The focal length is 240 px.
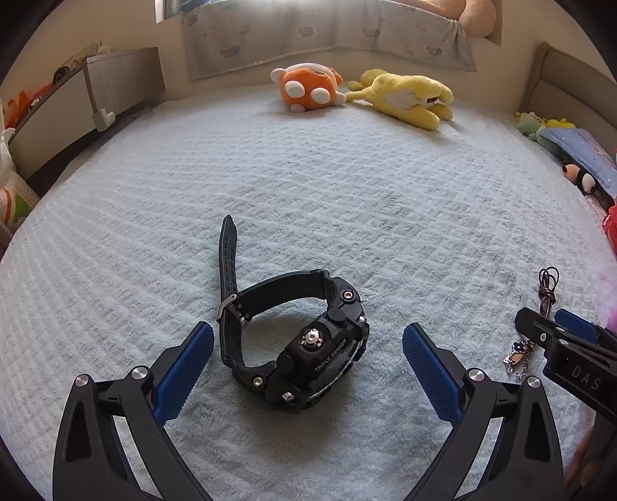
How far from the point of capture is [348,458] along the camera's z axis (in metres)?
0.081

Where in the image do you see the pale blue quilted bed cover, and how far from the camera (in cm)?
[308, 200], 20.1 cm

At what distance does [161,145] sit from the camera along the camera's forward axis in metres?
0.322

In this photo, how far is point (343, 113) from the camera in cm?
37.6

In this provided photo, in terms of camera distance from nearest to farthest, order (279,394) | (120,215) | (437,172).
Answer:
(279,394), (120,215), (437,172)

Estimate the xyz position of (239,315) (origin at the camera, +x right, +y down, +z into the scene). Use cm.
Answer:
(-3.7, 3.0, 11.9)

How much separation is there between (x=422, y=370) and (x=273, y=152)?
0.267 metres

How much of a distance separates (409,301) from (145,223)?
0.235m

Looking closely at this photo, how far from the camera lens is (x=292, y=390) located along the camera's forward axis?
77mm

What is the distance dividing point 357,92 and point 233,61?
1.792ft

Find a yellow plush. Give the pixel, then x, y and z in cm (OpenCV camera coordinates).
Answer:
(405,96), at (17.5, -29.5, 33.2)

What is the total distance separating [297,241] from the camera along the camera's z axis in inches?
6.69

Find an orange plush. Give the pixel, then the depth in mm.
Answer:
(308,88), 354 mm

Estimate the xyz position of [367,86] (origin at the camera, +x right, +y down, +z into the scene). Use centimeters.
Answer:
(15.5, -45.8, 49.7)

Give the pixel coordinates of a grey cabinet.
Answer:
(77, 104)

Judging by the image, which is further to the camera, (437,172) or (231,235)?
(437,172)

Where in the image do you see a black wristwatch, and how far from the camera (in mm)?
(304, 347), 79 mm

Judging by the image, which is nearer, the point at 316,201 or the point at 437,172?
the point at 316,201

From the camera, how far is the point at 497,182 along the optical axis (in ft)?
0.814

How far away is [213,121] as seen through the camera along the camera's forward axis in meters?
0.375

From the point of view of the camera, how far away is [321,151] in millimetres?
263

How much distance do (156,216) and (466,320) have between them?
0.272 meters
